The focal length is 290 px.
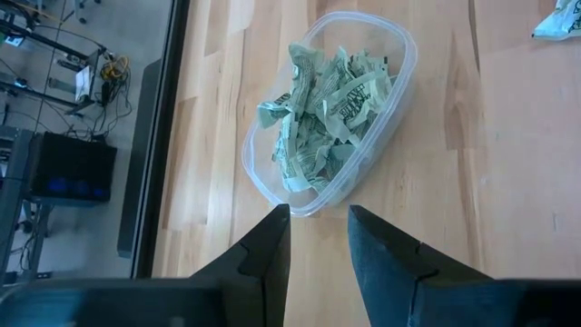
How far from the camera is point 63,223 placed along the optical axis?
2.641m

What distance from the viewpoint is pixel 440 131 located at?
20.0cm

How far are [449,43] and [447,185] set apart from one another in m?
0.102

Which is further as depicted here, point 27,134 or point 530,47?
point 27,134

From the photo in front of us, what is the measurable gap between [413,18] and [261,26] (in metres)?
0.170

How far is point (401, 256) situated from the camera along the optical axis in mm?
67

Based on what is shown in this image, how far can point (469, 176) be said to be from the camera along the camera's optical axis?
185 millimetres

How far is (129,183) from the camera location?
2.082 metres

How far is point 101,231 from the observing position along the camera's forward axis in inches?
86.62

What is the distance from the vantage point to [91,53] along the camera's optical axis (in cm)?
272.1

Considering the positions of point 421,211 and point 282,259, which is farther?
point 421,211

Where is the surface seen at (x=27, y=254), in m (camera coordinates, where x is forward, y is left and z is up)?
(2.377, 2.168, -0.723)

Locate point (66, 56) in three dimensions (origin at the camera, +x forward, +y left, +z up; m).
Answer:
(2.802, 2.182, 1.054)

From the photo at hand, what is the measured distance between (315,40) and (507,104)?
17.1cm

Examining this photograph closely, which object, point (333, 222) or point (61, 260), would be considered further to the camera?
point (61, 260)

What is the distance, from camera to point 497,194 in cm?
17.4

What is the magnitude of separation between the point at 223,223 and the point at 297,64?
17.8 centimetres

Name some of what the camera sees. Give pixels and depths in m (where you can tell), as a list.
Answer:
- crumpled sachets [338,109]: 0.203 m
- clear tub [398,86]
